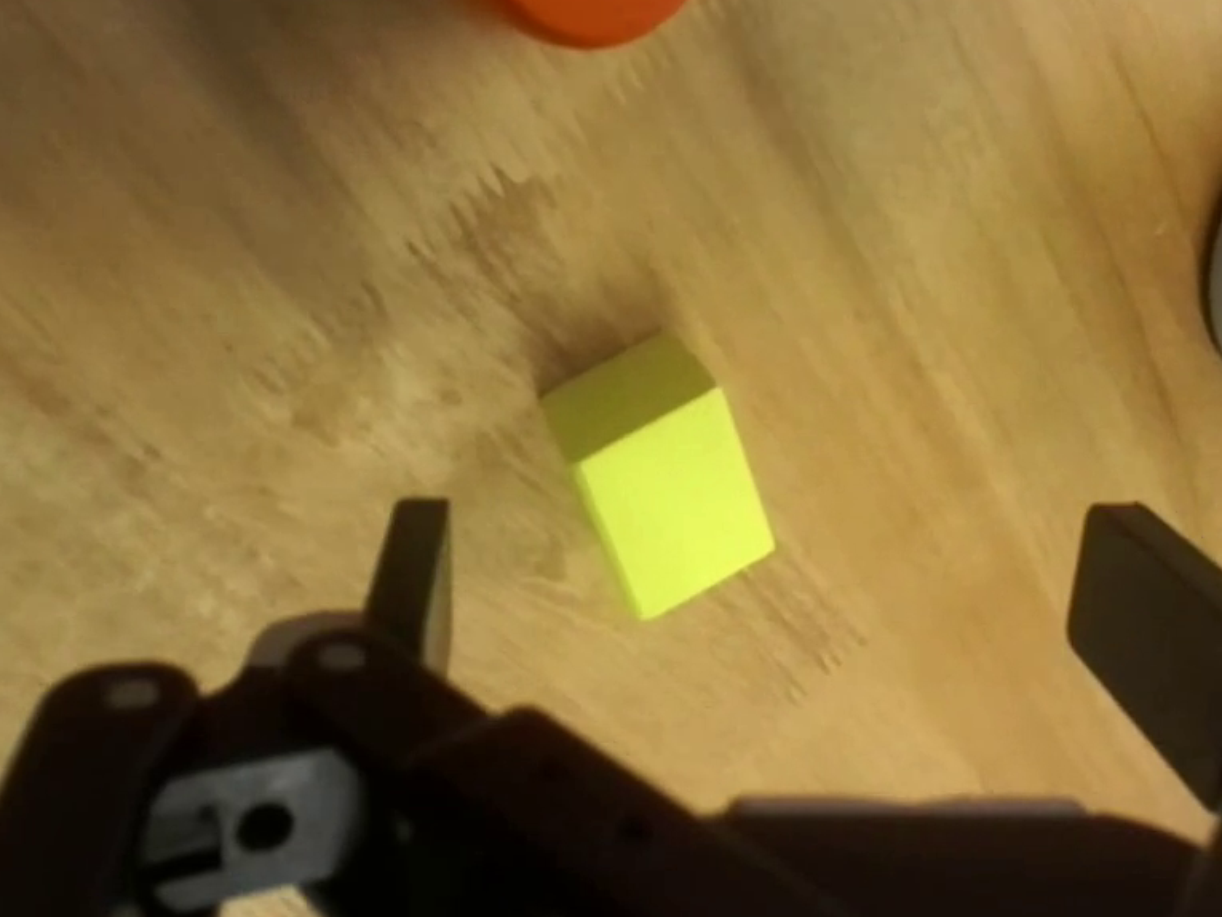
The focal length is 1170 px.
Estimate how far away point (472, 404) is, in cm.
20.5
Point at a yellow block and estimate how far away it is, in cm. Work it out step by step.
Location: (639, 419)
Endpoints: (613, 358), (714, 584)
Size in pixels = √((714 − 613)² + (584 − 358)²) = 248 px
Physical size ≈ 4.3 cm
Distance from the camera = focal length × physical size / size in pixels = 1170 × 4.3 / 248 = 20.3 cm
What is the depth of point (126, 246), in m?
0.176
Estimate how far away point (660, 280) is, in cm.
21.1
